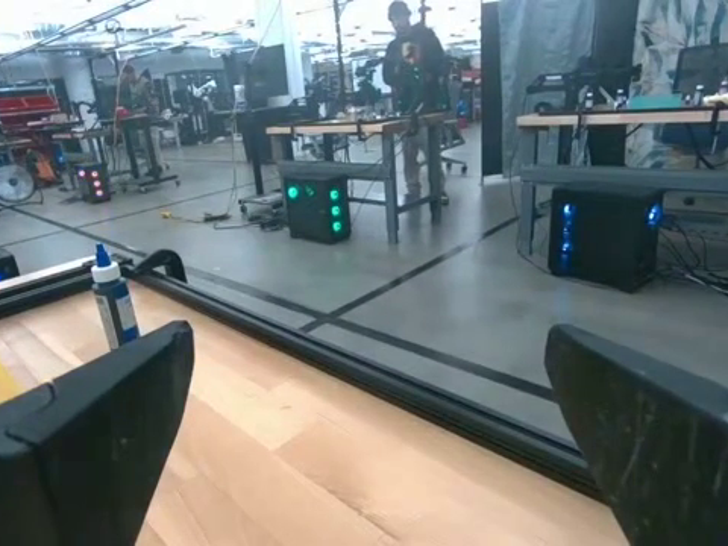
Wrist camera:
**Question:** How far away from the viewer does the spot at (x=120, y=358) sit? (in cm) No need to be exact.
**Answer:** 8 cm

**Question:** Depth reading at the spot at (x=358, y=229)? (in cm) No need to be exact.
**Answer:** 372 cm

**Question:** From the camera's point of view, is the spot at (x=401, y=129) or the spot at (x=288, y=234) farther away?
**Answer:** the spot at (x=288, y=234)

